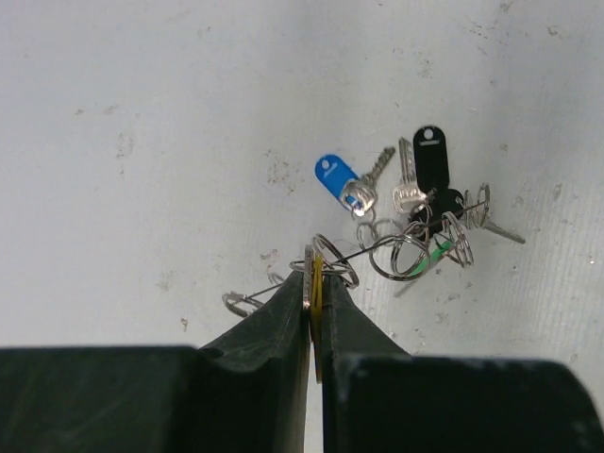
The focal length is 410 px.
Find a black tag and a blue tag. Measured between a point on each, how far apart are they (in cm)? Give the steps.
Black tag: pixel (430, 137), depth ≈ 28.2 cm
Blue tag: pixel (333, 172), depth ≈ 30.1 cm
Offset in the image plane ≈ 7.0 cm
Depth offset = 30.1 − 28.2 = 1.9 cm
Total distance = √(offset in the image plane² + depth offset²) = √(7.0² + 1.9²) = 7.3 cm
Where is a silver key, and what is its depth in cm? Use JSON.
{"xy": [409, 195], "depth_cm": 28.8}
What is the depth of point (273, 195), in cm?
31.4
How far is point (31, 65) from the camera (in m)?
0.364
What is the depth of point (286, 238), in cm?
31.4
